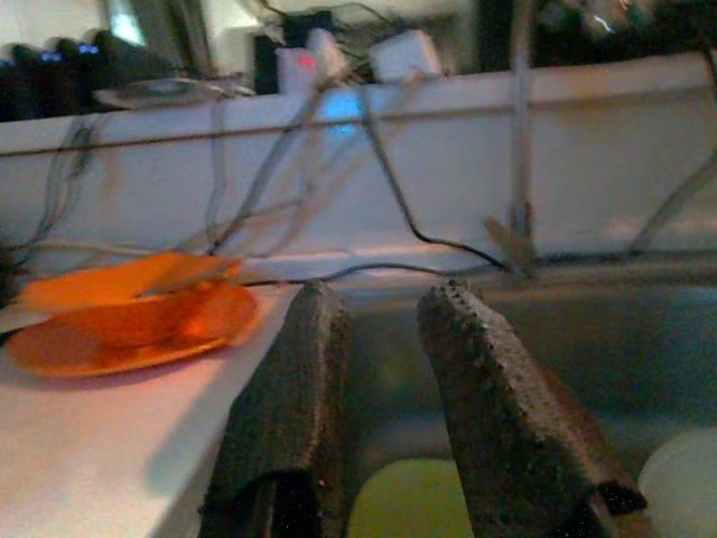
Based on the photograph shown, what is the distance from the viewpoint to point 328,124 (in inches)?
21.11

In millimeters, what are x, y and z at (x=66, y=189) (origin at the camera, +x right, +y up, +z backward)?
(-384, 99, -584)

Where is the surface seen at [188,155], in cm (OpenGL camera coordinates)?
(-21.3, 13.7, -55.9)

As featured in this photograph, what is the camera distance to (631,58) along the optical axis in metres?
0.51

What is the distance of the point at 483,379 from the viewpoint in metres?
0.07

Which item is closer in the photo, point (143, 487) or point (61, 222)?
point (143, 487)

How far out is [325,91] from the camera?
20.57 inches

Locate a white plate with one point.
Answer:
(687, 484)

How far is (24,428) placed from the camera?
0.30 metres

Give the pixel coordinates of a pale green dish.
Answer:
(406,503)

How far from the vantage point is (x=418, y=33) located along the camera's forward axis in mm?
487

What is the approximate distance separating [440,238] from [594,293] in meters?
0.19

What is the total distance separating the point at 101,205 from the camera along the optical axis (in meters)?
0.59

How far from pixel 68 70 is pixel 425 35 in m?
0.47

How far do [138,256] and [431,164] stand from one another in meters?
0.40

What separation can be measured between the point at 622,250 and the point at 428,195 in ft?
0.84

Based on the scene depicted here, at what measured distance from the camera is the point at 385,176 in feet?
1.82

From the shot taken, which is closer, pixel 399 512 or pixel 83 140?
pixel 399 512

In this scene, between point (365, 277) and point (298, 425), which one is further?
point (365, 277)
